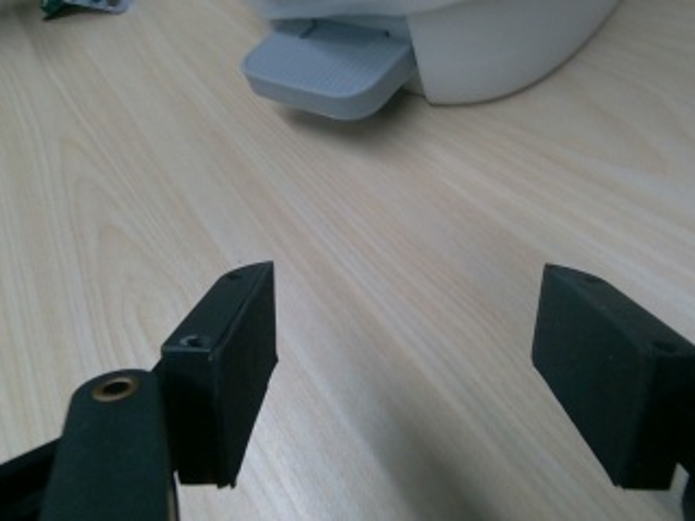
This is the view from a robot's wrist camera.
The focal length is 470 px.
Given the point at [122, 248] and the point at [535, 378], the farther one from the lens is the point at [122, 248].
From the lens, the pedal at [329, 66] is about 17.5 cm away.
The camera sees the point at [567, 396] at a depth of 8.6 cm.
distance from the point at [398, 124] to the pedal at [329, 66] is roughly 3.6 cm
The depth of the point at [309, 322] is 15.4 cm.
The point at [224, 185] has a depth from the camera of 20.0 cm.
